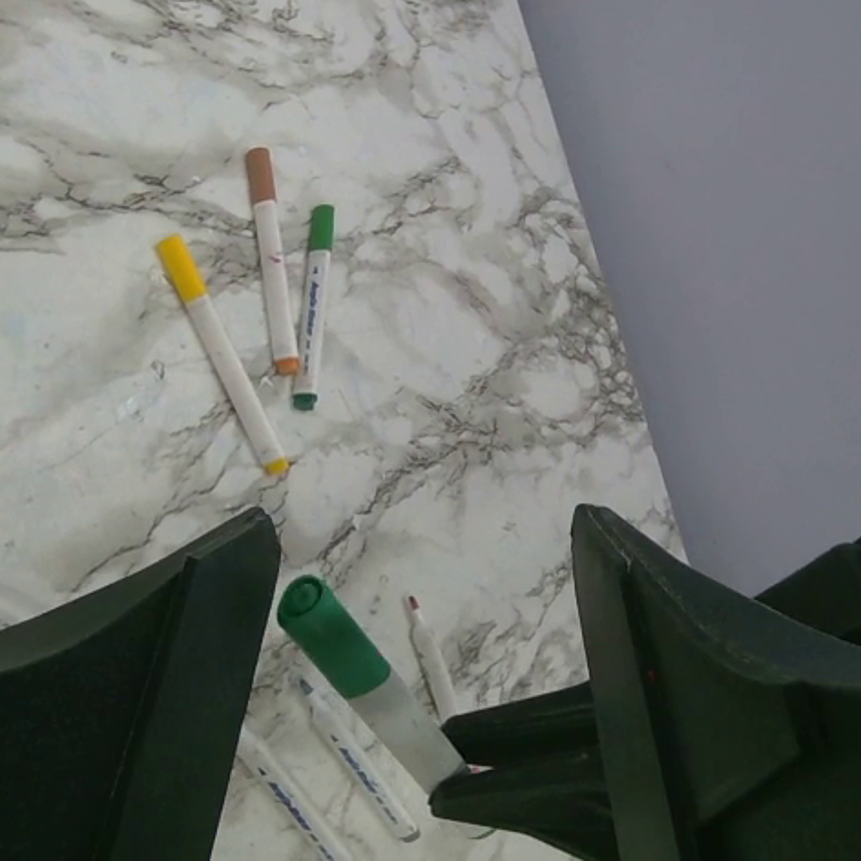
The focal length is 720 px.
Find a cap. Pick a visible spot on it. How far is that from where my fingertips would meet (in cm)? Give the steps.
Where the fingertips would meet: pixel (422, 521), depth ≈ 14.9 cm
Cap: pixel (311, 613), depth ≈ 14.3 cm
Ahead = object depth - fingertip depth = 14.3 - 14.9 = -0.6 cm
Right of the fingertips ≈ -2.2 cm
Down from the fingertips ≈ 1.8 cm
Straight-line distance = √(ahead² + right² + down²) = √((-0.6)² + (-2.2)² + 1.8²) = 2.9 cm
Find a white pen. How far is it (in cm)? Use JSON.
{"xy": [351, 756], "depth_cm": 35.6}
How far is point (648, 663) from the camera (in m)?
0.093
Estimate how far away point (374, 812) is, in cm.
37.0
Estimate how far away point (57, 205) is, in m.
0.303
